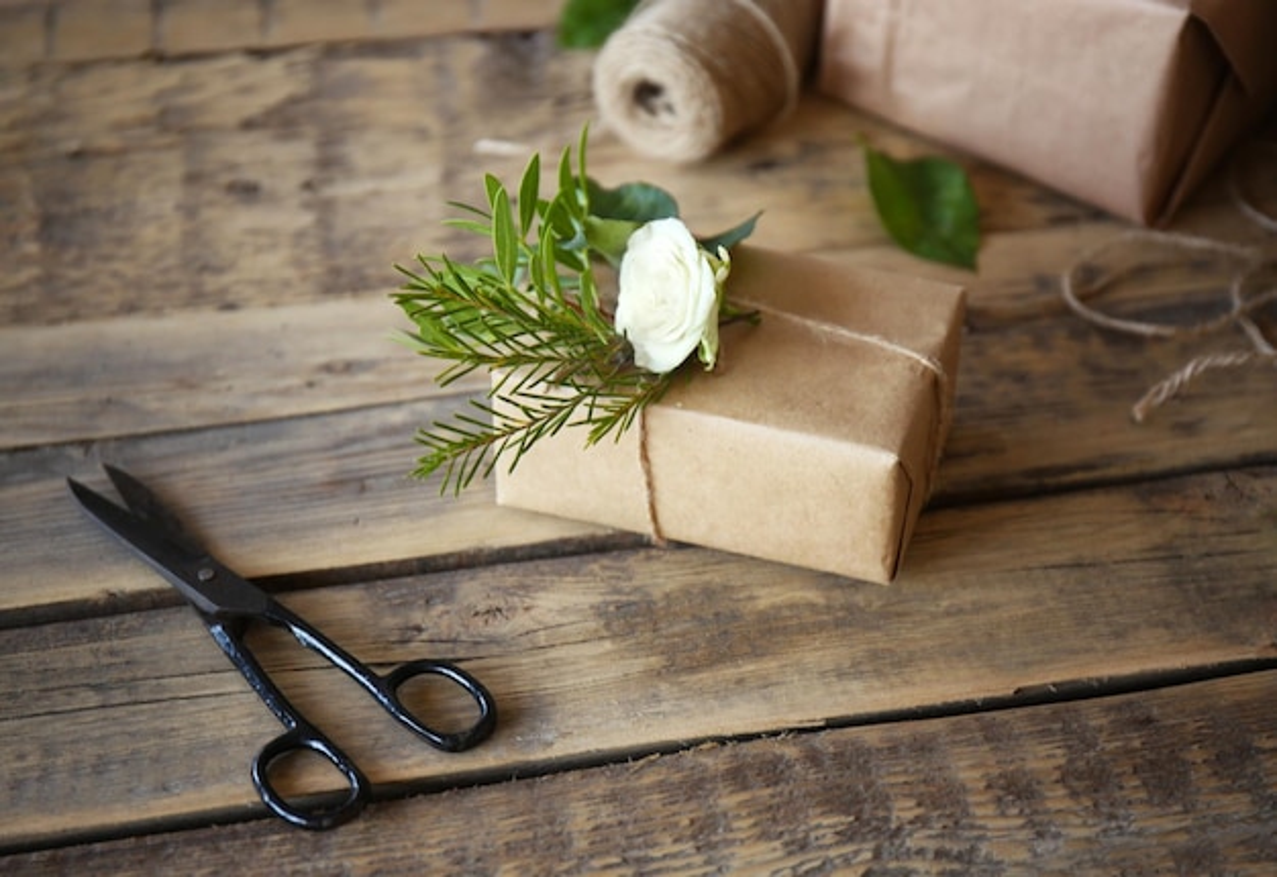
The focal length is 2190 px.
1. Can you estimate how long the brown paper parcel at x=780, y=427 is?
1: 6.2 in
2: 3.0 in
1
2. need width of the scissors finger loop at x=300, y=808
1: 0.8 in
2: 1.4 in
2
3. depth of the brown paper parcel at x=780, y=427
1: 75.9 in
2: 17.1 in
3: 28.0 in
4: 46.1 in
3
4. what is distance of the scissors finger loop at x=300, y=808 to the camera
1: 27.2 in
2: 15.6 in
1
